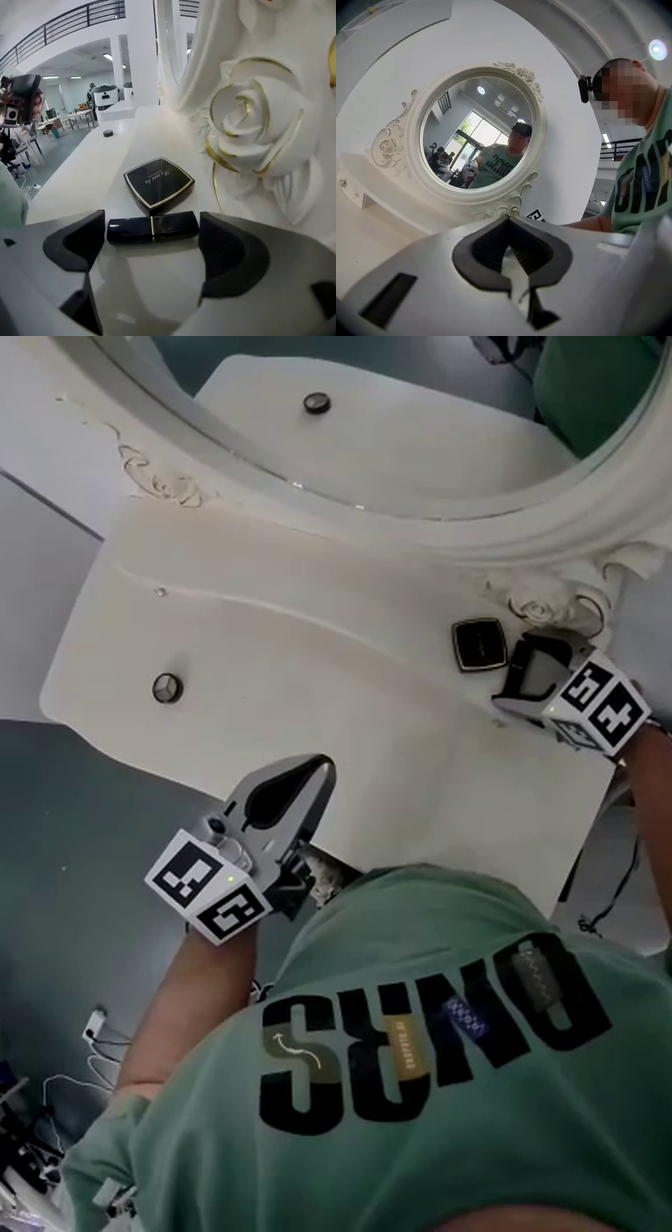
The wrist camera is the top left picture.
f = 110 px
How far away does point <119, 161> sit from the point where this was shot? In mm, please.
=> 320mm
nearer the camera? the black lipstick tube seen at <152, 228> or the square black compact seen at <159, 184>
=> The black lipstick tube
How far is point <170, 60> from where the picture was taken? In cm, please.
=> 30.9cm
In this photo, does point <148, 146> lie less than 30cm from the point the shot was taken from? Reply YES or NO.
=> YES
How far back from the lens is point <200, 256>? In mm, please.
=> 90mm
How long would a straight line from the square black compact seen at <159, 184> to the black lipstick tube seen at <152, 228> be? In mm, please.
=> 45mm
